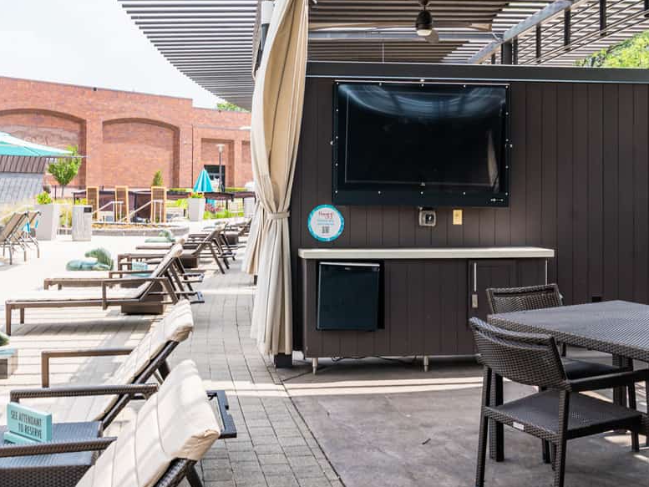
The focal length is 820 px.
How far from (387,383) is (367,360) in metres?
0.81

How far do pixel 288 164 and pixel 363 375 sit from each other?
1.74m

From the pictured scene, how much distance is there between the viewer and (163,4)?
8877 millimetres

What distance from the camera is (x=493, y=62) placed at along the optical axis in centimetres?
1256

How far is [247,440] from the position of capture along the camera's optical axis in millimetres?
4629

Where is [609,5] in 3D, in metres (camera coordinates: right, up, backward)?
(3.46, 2.90, -9.68)

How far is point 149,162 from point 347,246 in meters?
29.9

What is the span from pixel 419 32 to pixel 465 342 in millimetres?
4138

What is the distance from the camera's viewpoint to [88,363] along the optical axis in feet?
21.7

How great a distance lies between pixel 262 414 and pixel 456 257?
2.06m

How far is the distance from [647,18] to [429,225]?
4.68 metres

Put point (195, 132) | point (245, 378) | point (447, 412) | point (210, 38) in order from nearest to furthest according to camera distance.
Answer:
point (447, 412)
point (245, 378)
point (210, 38)
point (195, 132)

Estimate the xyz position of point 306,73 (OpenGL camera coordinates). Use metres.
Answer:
(-0.14, 1.37, -6.51)

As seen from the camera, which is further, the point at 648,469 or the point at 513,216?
the point at 513,216

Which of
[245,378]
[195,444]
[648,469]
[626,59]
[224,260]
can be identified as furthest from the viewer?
[626,59]

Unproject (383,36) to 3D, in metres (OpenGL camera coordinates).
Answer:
(0.79, 2.77, -10.78)

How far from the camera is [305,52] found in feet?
21.0

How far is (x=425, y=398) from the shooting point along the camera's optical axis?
5597 mm

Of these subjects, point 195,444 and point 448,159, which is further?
point 448,159

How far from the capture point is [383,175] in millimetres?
6488

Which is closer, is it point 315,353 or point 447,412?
point 447,412

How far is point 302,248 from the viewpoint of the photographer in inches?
258

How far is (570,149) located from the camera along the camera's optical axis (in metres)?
6.75
